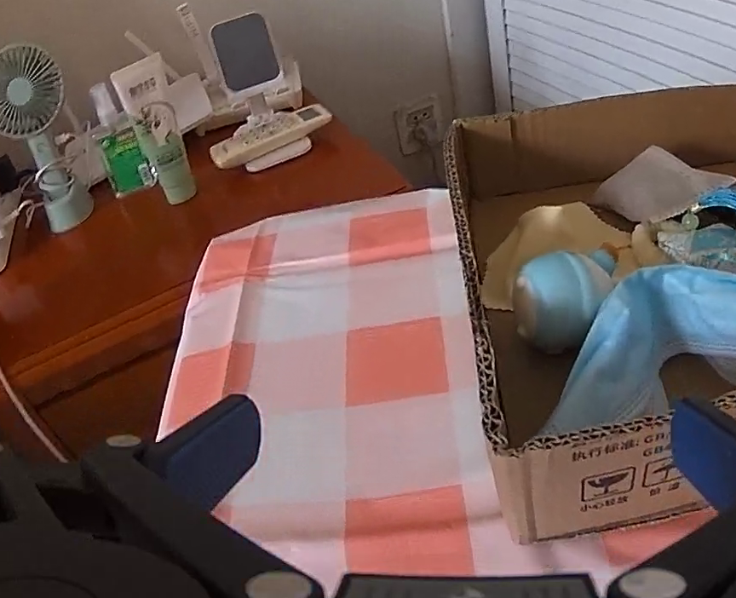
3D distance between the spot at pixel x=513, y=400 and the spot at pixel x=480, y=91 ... 83.6 cm.
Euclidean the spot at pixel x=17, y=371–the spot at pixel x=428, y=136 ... 76.4 cm.
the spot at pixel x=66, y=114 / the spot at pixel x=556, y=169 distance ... 66.1 cm.
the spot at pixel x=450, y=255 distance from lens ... 40.0 cm.
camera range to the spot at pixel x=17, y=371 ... 50.7 cm.
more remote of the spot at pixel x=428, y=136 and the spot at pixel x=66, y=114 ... The spot at pixel x=428, y=136.
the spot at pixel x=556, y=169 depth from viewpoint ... 40.0 cm.
